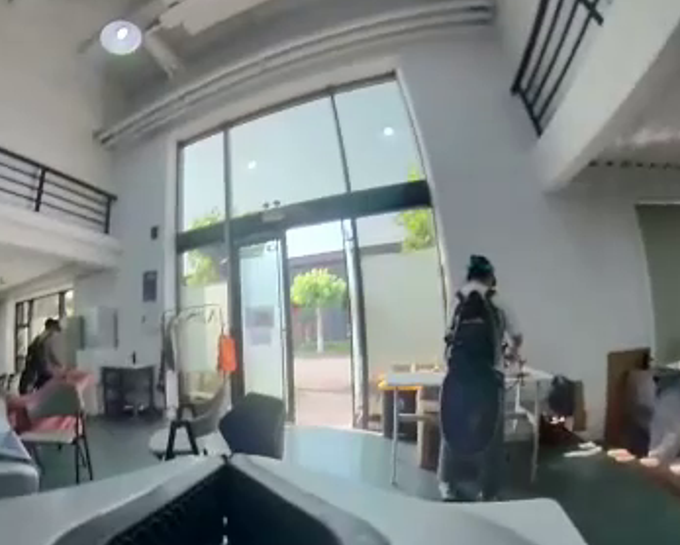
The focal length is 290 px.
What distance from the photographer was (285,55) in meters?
3.508

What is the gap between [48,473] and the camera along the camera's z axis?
118.7 centimetres

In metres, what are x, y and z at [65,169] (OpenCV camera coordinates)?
(-3.772, -1.687, 2.988)

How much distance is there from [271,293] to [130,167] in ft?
10.415

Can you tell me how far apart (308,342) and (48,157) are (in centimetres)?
443.6

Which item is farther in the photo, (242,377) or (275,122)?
(275,122)

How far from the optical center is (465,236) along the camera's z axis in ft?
10.383

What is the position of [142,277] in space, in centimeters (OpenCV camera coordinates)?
(-270.8, 1.5, 349.1)

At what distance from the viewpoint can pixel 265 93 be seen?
12.456 ft

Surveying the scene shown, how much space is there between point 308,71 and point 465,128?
6.845 ft

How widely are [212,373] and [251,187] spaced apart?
256.4 centimetres

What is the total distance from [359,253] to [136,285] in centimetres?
306.4

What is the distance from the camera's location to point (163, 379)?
10.435 ft

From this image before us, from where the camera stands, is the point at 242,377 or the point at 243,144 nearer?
the point at 242,377

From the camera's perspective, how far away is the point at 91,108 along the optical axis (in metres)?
3.416

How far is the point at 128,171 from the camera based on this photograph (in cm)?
385.5

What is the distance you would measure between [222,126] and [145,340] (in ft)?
11.245

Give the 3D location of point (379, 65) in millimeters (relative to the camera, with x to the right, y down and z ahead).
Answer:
(671, -2709, 3760)

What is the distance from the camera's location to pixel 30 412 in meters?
1.121

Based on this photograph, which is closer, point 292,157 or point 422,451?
point 422,451

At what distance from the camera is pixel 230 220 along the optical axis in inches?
146.41
